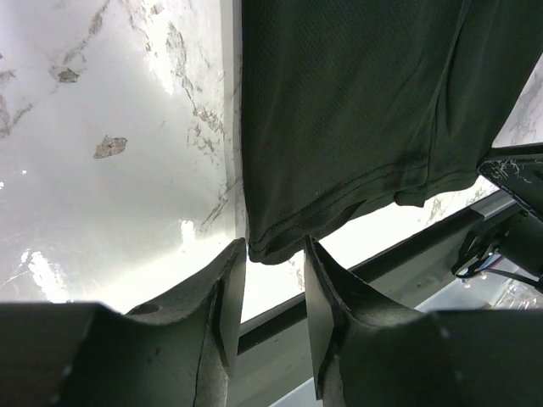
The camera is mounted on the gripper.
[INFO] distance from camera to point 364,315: 7.0 cm
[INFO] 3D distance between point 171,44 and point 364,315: 9.5 cm
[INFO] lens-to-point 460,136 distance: 22.5 cm
